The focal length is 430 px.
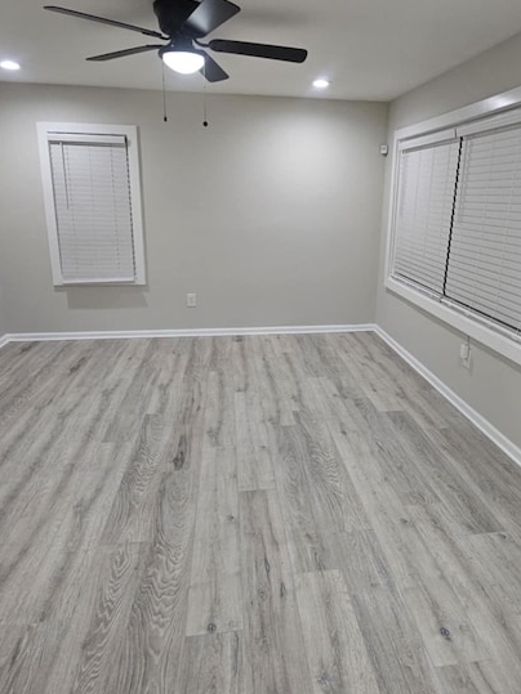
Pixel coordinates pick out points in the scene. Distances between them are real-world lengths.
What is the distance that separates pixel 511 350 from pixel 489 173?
1124mm

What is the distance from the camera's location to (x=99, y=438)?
2798mm

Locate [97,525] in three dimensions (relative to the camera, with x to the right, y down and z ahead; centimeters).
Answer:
(-72, 79, 212)

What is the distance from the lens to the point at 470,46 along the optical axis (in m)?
2.33

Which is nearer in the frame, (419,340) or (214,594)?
(214,594)

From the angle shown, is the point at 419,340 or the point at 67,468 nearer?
the point at 67,468

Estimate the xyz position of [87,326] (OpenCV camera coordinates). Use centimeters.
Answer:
(-175, -25, 455)

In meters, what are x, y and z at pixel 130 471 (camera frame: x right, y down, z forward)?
(-0.68, 0.65, 2.47)

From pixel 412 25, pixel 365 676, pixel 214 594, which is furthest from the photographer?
pixel 412 25

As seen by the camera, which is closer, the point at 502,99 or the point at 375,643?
the point at 375,643

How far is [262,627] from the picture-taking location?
5.30 feet

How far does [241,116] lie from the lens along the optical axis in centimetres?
389

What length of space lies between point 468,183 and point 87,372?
131 inches

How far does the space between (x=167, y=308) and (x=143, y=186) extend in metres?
1.24

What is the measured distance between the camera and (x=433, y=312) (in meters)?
3.25

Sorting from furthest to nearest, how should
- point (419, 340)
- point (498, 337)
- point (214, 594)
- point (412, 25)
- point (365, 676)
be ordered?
point (419, 340)
point (498, 337)
point (412, 25)
point (214, 594)
point (365, 676)

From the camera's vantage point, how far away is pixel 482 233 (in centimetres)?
261

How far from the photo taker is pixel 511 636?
5.05ft

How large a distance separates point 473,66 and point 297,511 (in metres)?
2.91

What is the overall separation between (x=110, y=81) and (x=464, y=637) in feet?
14.3

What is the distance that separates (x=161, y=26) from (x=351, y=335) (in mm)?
3309

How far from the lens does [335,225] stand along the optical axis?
4.31 metres

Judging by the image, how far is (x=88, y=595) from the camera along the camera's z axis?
1.78m
